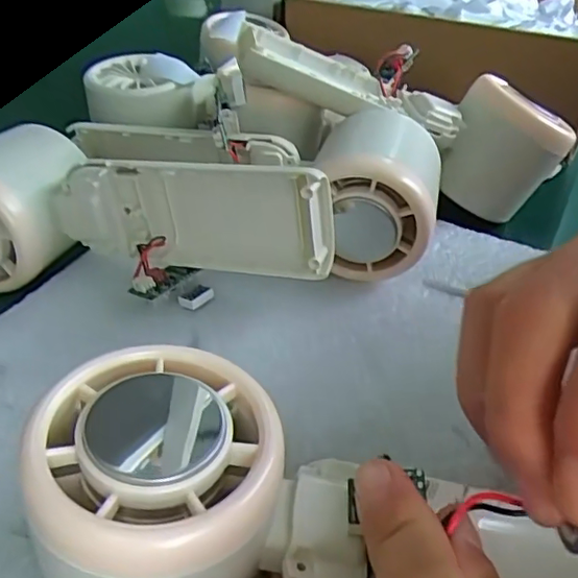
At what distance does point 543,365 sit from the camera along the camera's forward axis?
0.436 ft

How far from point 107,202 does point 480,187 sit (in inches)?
6.87

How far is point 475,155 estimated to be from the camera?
0.967 feet

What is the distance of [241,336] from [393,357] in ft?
0.19

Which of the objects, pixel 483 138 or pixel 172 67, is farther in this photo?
pixel 172 67

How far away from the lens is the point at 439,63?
0.37 meters

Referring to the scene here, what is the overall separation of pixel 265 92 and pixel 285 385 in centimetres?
13.8

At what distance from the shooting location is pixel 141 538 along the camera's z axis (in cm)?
11.6

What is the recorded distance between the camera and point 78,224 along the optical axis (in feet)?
0.81

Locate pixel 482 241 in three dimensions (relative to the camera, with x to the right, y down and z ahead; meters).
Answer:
(0.091, -0.022, 0.291)

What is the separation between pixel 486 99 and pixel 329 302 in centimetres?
13.2

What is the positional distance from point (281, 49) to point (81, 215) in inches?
4.76

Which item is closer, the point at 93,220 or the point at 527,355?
the point at 527,355

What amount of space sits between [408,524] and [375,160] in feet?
0.47

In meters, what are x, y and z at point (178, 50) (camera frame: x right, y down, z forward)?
(-0.149, -0.322, 0.835)

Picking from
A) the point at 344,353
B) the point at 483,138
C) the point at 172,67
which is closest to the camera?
the point at 344,353

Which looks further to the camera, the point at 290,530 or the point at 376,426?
the point at 376,426

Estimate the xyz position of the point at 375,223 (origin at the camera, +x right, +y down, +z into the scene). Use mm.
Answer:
(36, -27, 259)

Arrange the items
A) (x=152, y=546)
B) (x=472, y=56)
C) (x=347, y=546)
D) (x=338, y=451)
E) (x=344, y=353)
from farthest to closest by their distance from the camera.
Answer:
(x=472, y=56) > (x=344, y=353) > (x=338, y=451) > (x=347, y=546) > (x=152, y=546)

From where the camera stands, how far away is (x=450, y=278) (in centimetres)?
27.0

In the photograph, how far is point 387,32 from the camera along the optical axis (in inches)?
15.48

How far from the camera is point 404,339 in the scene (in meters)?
0.24

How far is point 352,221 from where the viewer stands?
26.0cm
